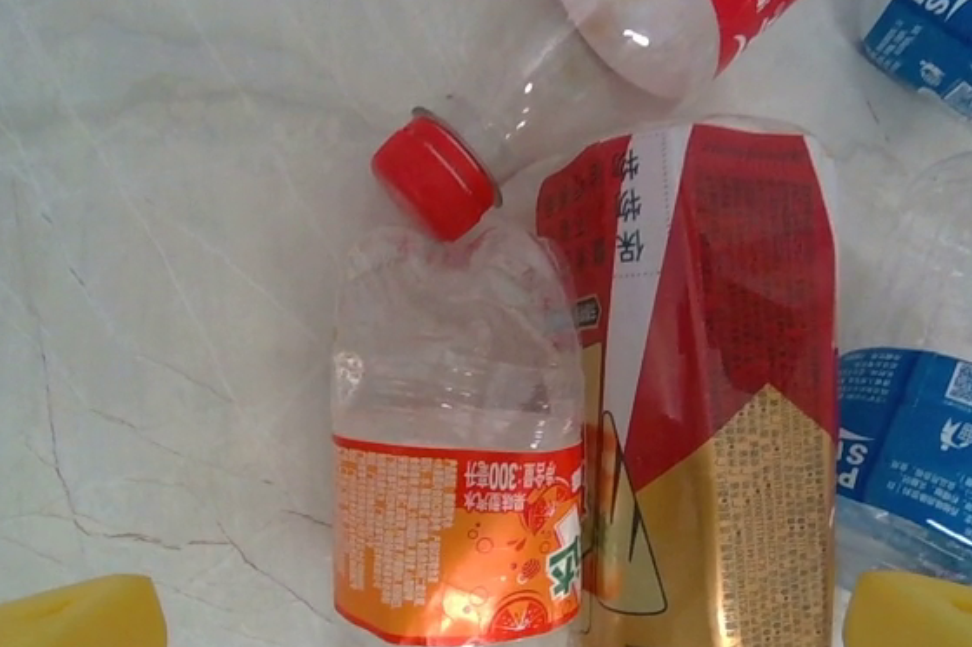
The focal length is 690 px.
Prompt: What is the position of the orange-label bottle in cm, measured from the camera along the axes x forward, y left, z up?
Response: 13.8, 0.8, -3.8

